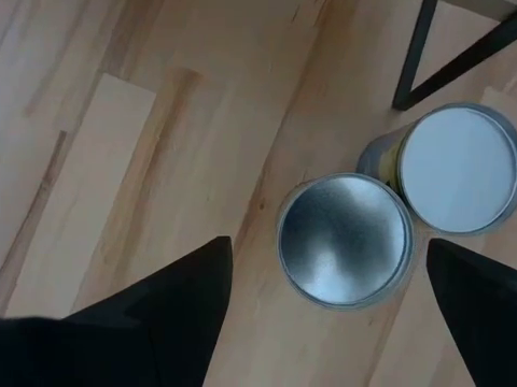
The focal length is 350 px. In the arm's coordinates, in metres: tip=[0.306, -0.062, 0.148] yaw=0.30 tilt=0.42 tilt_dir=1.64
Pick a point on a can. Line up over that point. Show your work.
Can: pixel (449, 161)
Spot straight below the gripper: (313, 243)
Gap right in the image ≈ 0.069 m
Gap up in the image ≈ 0.040 m
Image right, in the arm's axes = (cos(yaw), sin(yaw)) = (cos(0.30), sin(0.30)) = (0.955, 0.296)
Image up, in the arm's axes = (-sin(yaw), cos(yaw)) = (-0.296, 0.955)
Move = gap right · image right + gap up · image up = 0.069 · (0.955, 0.296) + 0.040 · (-0.296, 0.955) = (0.054, 0.059) m
Goal = tip + move = (0.306, -0.062) + (0.054, 0.059) = (0.360, -0.003) m
Distance to move = √(0.054² + 0.059²) = 0.080 m
Lined up already (within 0.02 m)? 0.080 ≥ 0.02, so no
